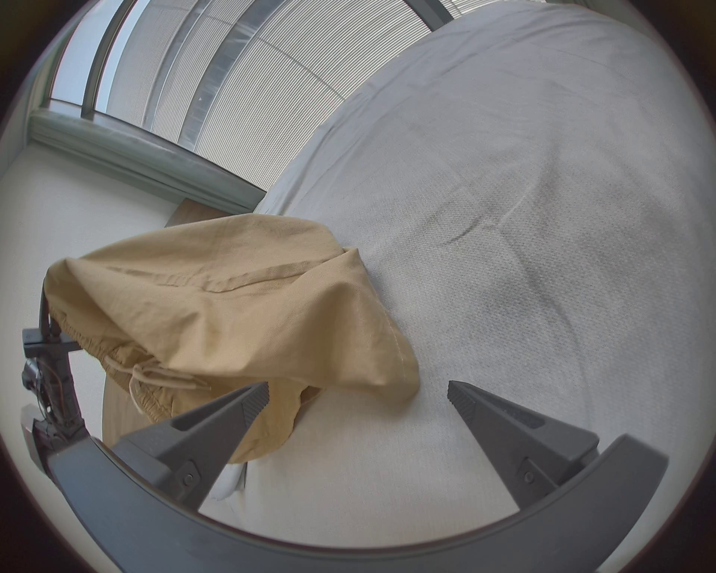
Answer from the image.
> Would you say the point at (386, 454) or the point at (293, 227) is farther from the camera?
point at (293, 227)
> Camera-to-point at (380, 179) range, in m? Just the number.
0.214
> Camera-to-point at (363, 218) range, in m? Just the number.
0.214
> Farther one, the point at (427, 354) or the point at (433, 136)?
point at (433, 136)
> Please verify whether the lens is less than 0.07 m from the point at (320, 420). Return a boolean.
False
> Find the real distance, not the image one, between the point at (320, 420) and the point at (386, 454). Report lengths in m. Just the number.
0.078
